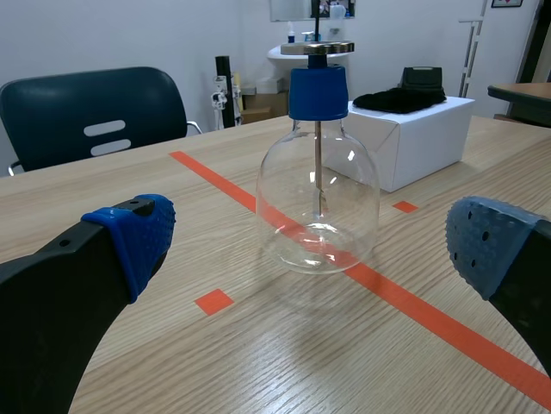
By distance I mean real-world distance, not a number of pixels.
Input: How far is pixel (259, 113) away from pixel (303, 280)? Roughly is fine.
Output: 227 cm
Input: How long would a straight line from pixel (293, 169) to pixel (468, 374) be? Roughly is fine.
Output: 15 cm
Input: Estimate the distance between the camera and pixel (293, 169). Roughly is fine.
Output: 22 cm
Input: camera to pixel (434, 65) distance pls
Roughly is fine.
Output: 247 cm
Input: Tell me which of pixel (259, 113) and pixel (307, 206) sits nearer to the lens.
Output: pixel (307, 206)
Input: depth check: pixel (234, 66) vs pixel (303, 280), which is farther
Output: pixel (234, 66)
